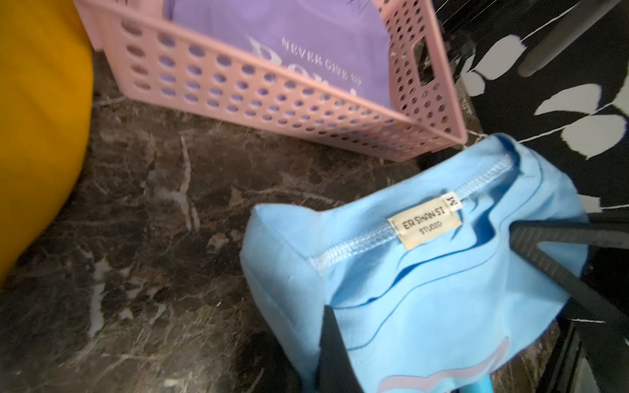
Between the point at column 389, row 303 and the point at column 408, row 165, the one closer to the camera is the point at column 389, row 303.
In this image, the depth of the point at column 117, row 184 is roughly 6 inches.
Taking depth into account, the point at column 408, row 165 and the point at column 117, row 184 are 13 inches apart.
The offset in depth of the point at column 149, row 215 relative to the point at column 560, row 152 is -12 inches.
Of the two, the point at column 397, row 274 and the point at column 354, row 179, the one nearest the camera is the point at column 397, row 274.
